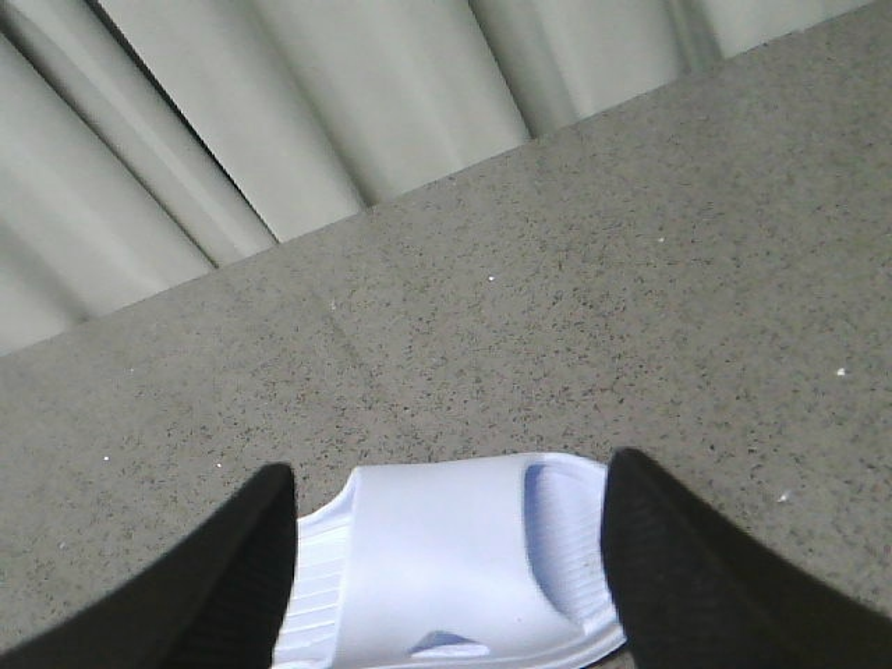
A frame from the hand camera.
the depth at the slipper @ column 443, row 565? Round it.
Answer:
27 cm, roughly.
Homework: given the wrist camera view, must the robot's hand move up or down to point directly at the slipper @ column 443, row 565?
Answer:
Go down.
